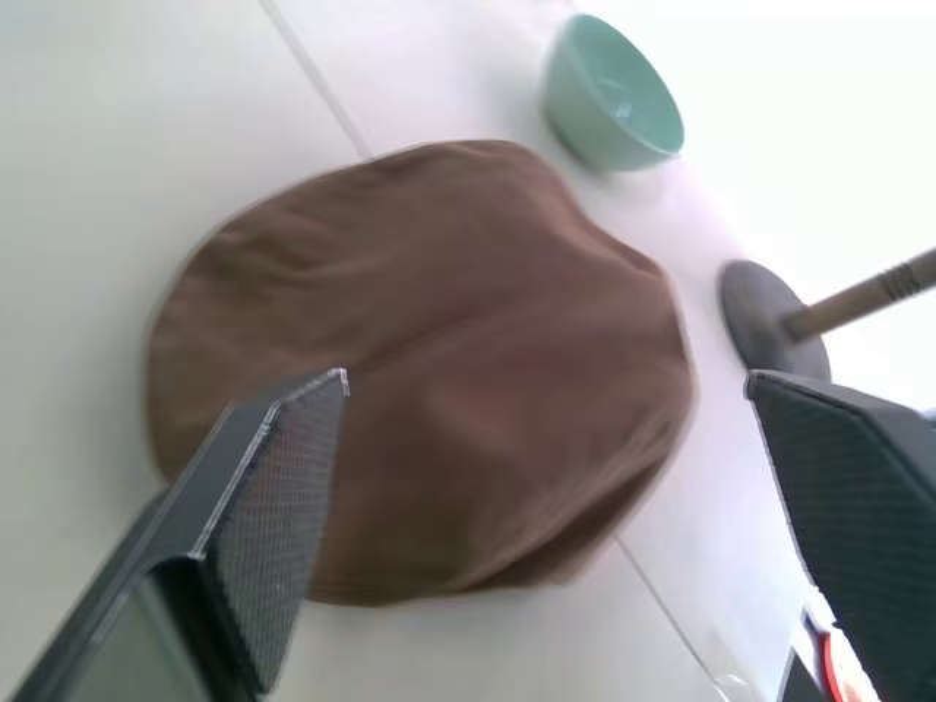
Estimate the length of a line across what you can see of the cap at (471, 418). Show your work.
Actual size: about 21.0 cm
Endpoints: (233, 219), (609, 533)
Size in the image = sqrt((609 - 233)^2 + (533 - 219)^2) = 490 px
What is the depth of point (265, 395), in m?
0.084
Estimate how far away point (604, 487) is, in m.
0.243
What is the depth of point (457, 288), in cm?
22.6
